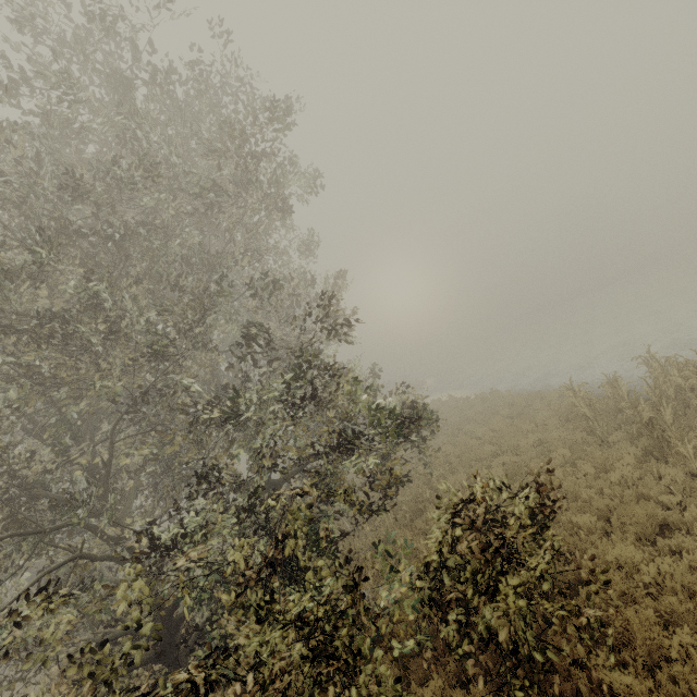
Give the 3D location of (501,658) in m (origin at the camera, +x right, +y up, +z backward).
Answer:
(2.46, -4.97, -5.59)

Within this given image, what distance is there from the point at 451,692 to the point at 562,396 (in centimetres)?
1493

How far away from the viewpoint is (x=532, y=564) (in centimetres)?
503

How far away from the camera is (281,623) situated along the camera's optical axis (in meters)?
2.78

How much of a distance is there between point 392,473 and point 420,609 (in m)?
2.49

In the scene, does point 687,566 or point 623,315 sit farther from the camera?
point 623,315

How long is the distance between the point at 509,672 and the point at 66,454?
8.98 m

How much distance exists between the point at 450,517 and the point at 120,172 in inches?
346

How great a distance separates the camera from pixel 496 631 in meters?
4.70

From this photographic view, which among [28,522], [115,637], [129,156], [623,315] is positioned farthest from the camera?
[623,315]

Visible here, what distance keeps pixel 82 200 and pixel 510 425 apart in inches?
696

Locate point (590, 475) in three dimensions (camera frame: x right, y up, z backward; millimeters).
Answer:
(7018, -3675, -10094)

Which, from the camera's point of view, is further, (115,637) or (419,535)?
(419,535)

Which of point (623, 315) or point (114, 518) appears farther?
point (623, 315)

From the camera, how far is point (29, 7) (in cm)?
639

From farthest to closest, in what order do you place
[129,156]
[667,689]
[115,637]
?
[129,156], [115,637], [667,689]

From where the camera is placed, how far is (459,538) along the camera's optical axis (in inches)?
238

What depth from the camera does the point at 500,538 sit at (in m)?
5.33

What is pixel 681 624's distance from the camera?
5.48m

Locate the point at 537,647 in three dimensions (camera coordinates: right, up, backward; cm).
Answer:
(239, -379, -441)

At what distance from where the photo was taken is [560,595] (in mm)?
5387
